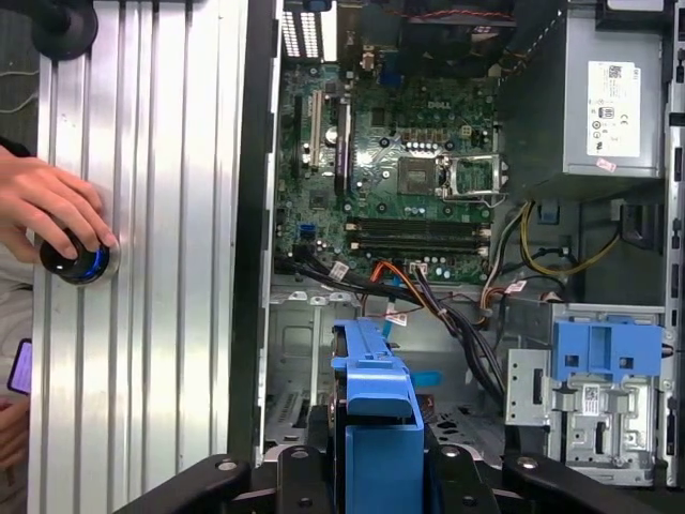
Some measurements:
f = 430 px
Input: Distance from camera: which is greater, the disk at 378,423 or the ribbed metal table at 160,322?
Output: The ribbed metal table.
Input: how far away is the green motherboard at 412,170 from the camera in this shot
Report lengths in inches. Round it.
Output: Approximately 19 in.
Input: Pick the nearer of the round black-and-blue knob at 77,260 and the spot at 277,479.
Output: The spot at 277,479.
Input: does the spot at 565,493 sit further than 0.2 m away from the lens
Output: No.
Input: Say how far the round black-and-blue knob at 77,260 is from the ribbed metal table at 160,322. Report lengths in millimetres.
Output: Approximately 111 mm.
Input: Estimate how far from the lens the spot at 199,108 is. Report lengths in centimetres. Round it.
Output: Approximately 50 cm.
